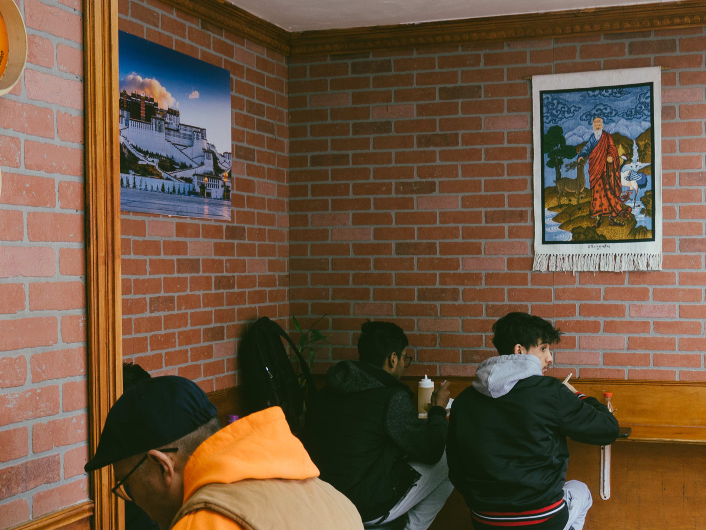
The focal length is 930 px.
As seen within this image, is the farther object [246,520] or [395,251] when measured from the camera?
[395,251]

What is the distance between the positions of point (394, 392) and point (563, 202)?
4.01 feet

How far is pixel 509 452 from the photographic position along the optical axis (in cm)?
330

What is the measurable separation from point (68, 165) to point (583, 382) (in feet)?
8.60

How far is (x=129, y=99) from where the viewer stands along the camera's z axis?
11.0ft

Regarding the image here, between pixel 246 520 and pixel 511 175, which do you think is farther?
pixel 511 175

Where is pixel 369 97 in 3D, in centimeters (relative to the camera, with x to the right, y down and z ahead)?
(8, -79, 444)

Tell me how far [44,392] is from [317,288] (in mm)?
2537

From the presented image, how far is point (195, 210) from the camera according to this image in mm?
3741

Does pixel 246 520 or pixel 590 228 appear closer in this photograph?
pixel 246 520

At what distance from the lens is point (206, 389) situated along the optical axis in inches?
151

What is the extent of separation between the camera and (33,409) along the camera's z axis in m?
2.00

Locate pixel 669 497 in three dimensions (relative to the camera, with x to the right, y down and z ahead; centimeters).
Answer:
(132, 97, 382)

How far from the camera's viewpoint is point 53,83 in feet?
6.83

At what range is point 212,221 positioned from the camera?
3.88 m

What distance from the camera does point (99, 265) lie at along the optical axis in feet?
7.16

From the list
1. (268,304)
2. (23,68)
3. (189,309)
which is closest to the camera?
(23,68)

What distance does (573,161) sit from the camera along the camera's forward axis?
13.4 ft

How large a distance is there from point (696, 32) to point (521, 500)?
2105mm

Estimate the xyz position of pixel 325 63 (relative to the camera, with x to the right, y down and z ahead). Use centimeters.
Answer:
(-13, -96, 451)

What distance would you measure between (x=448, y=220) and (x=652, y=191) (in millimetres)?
907

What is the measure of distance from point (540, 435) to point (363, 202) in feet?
5.24

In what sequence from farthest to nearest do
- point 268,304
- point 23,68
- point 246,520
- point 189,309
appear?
point 268,304, point 189,309, point 23,68, point 246,520
